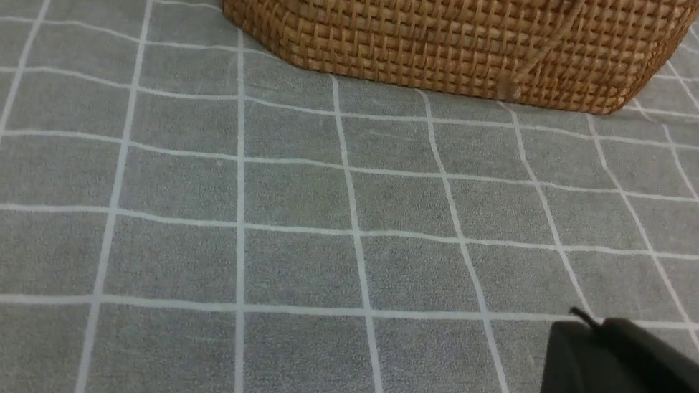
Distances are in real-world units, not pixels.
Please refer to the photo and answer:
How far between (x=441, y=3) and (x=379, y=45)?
37 mm

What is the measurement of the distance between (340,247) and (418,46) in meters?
0.126

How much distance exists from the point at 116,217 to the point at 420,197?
0.130 meters

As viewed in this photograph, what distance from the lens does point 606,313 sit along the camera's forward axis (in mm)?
273

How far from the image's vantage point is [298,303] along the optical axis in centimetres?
23.7

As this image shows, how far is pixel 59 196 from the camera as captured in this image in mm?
242

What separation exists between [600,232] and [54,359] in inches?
9.33

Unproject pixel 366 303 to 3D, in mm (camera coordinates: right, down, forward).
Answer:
(7, 41, 244)

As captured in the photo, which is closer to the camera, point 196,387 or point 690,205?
point 196,387

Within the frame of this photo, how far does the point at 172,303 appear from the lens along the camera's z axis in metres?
0.223

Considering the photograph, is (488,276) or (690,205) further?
(690,205)

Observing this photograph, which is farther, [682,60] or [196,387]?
[682,60]

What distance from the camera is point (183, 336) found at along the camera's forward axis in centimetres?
21.6

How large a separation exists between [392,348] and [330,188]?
7.9 cm

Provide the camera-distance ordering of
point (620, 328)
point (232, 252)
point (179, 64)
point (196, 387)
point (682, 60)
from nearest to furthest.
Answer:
point (620, 328)
point (196, 387)
point (232, 252)
point (179, 64)
point (682, 60)

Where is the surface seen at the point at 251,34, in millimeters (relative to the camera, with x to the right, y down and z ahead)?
(-52, -86, 343)

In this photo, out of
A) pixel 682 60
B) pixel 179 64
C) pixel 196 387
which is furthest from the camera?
pixel 682 60

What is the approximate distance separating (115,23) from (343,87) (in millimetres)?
118

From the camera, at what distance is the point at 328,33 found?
0.322 meters

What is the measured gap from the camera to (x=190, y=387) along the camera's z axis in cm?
20.4

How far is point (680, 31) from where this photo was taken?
1.145 ft

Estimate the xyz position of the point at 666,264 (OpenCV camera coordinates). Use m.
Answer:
(0.147, 0.032, 0.303)

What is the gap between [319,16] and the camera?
0.315 m
